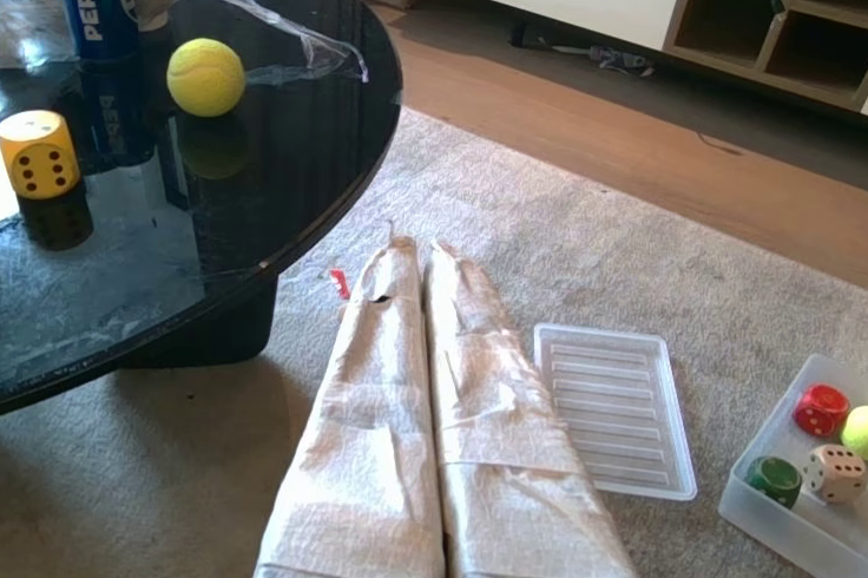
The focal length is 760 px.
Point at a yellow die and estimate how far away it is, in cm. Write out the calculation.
Location: (33, 130)
Endpoints: (27, 111), (49, 197)
Span in the image = sqrt((49 - 27)**2 + (197 - 111)**2) = 89 px
Physical span ~ 6.7 cm
Depth = focal length * physical span / span in the image = 760 * 6.7 / 89 = 57.2 cm
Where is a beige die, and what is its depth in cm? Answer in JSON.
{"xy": [835, 474], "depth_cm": 88.7}
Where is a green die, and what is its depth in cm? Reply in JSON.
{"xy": [773, 474], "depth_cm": 87.8}
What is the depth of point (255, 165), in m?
0.631
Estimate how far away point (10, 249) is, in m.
0.538
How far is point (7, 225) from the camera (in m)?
0.560
